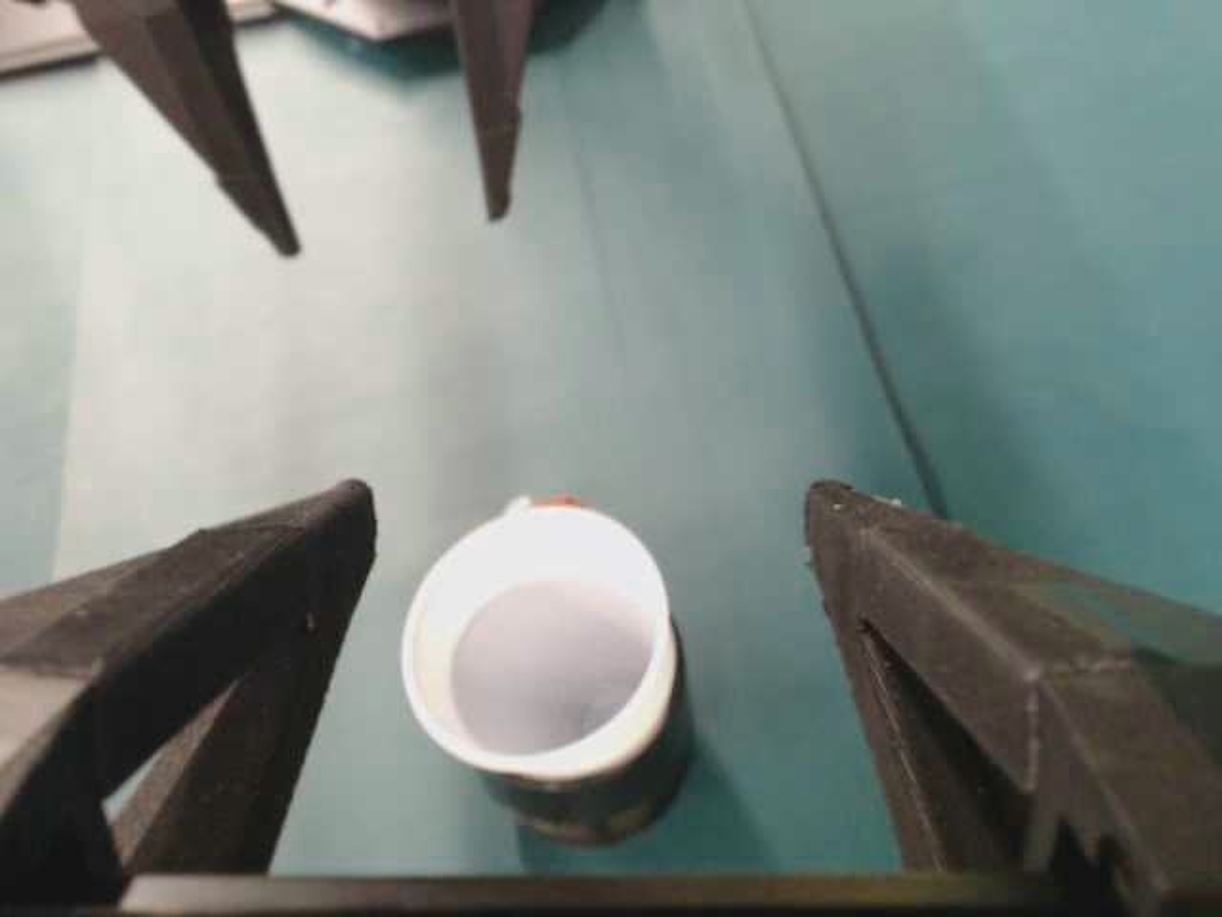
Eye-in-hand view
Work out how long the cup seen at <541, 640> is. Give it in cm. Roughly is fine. I'd guess 10 cm.
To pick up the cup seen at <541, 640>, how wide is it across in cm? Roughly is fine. Roughly 7 cm.
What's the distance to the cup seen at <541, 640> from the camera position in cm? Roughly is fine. It's roughly 38 cm from the lens.
